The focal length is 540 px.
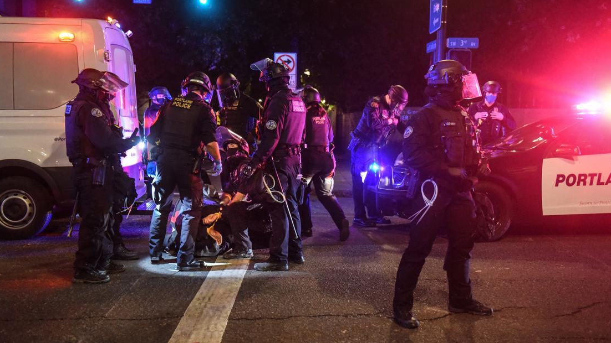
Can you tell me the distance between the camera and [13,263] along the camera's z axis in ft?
18.1

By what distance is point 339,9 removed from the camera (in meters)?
18.8

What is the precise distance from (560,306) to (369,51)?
16398mm

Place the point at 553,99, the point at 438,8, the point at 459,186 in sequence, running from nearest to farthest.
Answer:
the point at 459,186, the point at 438,8, the point at 553,99

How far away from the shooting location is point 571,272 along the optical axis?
524 cm

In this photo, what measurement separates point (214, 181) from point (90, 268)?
25.5ft

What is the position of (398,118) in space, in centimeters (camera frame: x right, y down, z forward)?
(127, -72, 735)

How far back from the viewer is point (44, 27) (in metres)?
6.36

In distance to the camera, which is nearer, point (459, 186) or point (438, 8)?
point (459, 186)

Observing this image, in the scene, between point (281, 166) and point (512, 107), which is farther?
point (512, 107)

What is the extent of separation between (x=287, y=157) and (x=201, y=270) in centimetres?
139

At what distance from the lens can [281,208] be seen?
527cm

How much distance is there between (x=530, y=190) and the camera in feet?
21.3

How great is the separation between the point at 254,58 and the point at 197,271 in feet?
46.8

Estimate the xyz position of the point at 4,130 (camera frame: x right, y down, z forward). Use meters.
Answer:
(-3.50, -0.48, 6.29)

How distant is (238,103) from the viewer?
6.45 meters

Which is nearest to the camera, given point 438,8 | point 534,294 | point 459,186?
point 459,186

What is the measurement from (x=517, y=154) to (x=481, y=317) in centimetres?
305

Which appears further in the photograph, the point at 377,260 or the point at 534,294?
the point at 377,260

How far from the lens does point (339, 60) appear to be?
20.8 m

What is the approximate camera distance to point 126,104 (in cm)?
703

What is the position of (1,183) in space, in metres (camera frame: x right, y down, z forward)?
(-3.61, 0.14, 6.41)

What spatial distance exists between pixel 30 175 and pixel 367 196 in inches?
169
